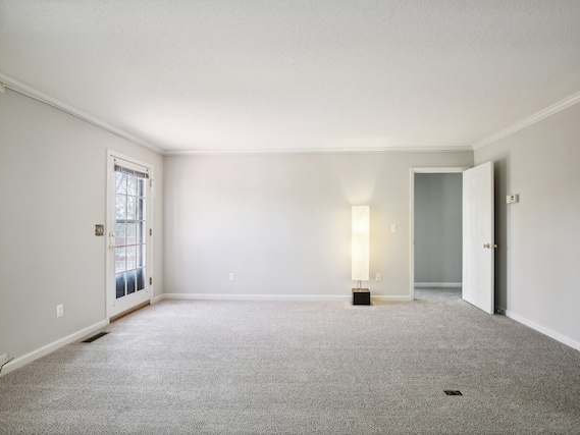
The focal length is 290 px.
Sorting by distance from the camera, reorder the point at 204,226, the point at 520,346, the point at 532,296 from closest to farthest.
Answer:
the point at 520,346, the point at 532,296, the point at 204,226

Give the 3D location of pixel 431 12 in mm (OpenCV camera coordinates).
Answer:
(844, -1216, 1695)

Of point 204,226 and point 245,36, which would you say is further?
point 204,226

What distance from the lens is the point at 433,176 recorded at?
5931 mm

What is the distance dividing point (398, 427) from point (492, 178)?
355cm

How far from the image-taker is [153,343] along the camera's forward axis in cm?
314

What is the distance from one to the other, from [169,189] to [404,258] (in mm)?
4158

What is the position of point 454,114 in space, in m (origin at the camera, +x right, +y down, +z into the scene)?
(1.90, -1.19, 3.29)

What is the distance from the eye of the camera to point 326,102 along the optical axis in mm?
2995

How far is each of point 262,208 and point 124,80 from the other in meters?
2.75

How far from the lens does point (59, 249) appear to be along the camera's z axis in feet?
10.2

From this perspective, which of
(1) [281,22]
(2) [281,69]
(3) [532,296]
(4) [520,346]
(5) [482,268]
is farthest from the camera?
(5) [482,268]

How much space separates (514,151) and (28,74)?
209 inches

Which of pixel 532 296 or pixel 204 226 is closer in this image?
pixel 532 296

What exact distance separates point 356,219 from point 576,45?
10.2 ft

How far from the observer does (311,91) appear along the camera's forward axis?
275cm

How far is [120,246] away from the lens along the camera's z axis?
4.08 metres

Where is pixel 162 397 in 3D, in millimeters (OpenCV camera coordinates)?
(-917, 1307, 2158)

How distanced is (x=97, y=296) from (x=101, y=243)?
2.10 feet

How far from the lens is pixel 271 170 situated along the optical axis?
4980 millimetres

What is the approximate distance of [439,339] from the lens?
10.2 ft

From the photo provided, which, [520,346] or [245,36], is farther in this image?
[520,346]

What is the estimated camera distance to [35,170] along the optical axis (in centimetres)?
287
